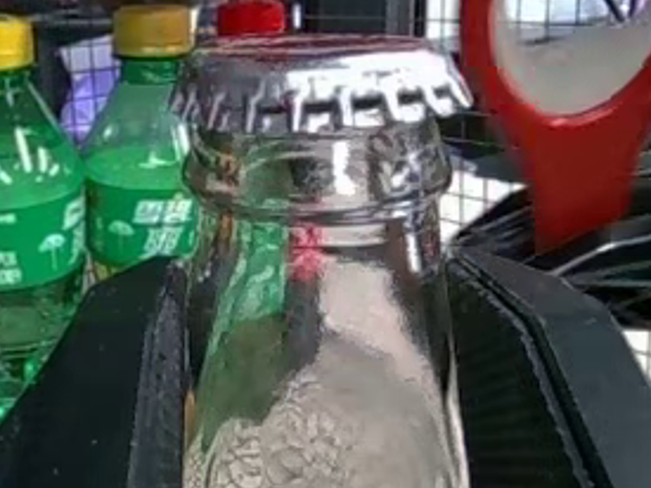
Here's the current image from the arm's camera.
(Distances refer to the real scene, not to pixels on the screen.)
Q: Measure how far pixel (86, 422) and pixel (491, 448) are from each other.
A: 38 mm
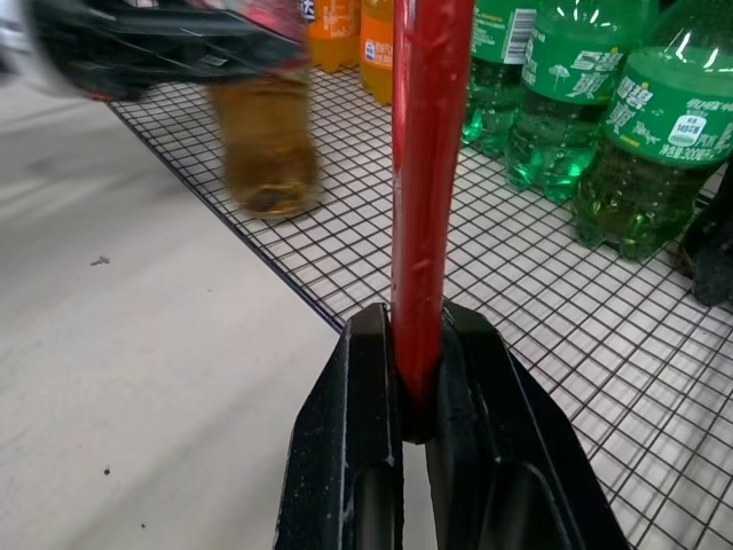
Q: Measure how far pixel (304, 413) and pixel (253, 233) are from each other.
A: 203 mm
